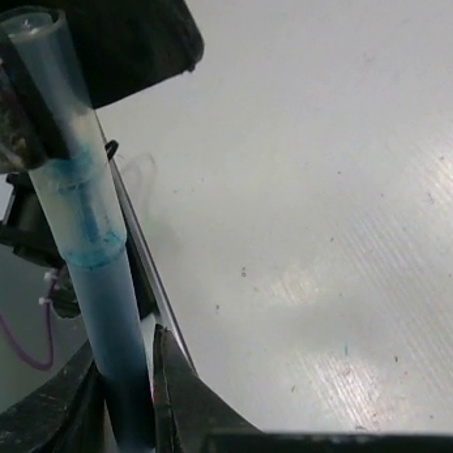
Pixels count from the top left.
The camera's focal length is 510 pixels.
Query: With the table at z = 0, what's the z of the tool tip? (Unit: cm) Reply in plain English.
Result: The drop is 28.3 cm.
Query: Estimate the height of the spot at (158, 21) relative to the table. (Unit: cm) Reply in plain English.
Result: It's 35.6 cm up.
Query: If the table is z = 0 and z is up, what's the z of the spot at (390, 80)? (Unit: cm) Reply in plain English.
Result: Its height is 0.0 cm.
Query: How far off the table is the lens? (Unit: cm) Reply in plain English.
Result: It's 39.2 cm up.
